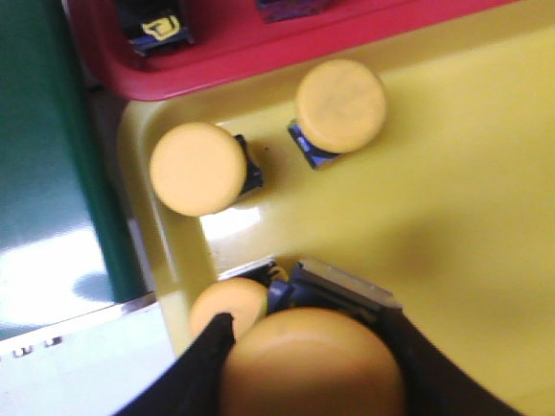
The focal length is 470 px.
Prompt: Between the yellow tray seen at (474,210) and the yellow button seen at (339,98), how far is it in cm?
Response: 11.7

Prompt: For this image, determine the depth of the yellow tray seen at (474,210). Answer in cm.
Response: 26.8

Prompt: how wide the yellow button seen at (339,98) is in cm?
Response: 3.7

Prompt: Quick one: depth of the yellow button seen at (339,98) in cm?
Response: 19.6

